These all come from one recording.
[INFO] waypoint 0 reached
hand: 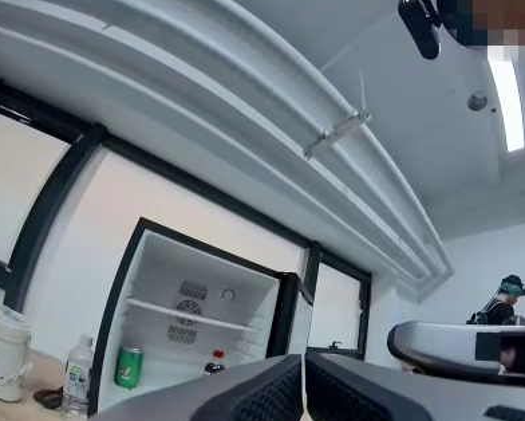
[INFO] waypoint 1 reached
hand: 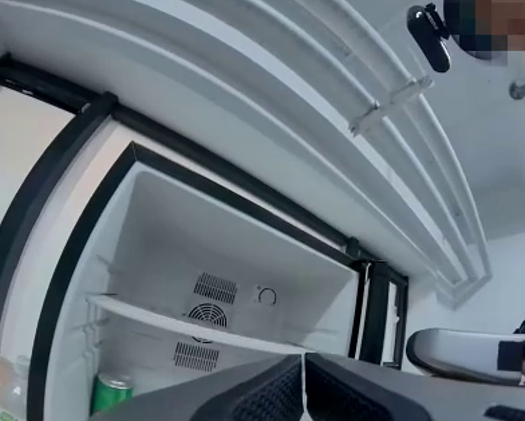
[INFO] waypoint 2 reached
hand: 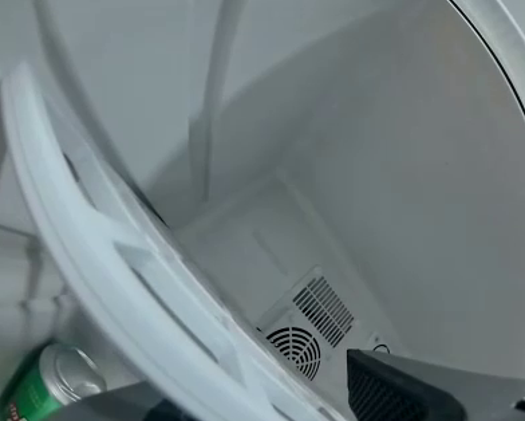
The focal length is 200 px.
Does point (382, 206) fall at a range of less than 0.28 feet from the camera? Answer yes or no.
No.

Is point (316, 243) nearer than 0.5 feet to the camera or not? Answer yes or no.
No.

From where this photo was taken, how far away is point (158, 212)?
0.4 feet.

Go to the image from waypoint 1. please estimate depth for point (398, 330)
4.3 feet.

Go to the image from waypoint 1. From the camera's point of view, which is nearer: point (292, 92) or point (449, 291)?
Point (292, 92).

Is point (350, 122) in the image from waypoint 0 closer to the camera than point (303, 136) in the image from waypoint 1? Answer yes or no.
Yes.

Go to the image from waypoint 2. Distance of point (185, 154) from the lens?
0.3 feet.

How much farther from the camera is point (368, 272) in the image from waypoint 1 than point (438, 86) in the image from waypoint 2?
0.8 feet.

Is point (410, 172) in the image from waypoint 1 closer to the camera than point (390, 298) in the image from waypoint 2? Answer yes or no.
No.

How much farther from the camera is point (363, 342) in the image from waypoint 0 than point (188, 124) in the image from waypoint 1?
2.0 feet.

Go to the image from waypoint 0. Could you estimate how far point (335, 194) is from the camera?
4.6 feet.

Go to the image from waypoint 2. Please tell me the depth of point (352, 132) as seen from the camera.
0.4 feet.

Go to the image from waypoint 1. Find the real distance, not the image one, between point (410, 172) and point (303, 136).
2.0 feet.

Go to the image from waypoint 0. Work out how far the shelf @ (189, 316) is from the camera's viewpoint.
1.5 feet.

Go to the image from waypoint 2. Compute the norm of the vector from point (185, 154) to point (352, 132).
0.4 feet.

